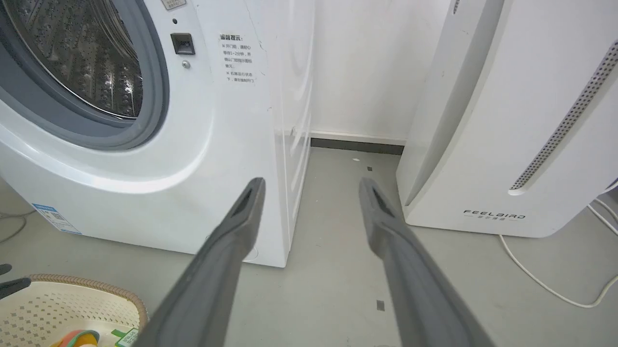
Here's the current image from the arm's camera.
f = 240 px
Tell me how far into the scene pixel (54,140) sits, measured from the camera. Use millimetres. 393 mm
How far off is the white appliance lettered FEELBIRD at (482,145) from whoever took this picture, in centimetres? 43 cm
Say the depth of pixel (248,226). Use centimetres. 9 cm
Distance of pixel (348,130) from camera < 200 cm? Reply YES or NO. YES
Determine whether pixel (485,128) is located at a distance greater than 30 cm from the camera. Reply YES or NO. YES
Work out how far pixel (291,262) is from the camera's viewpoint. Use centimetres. 58 cm
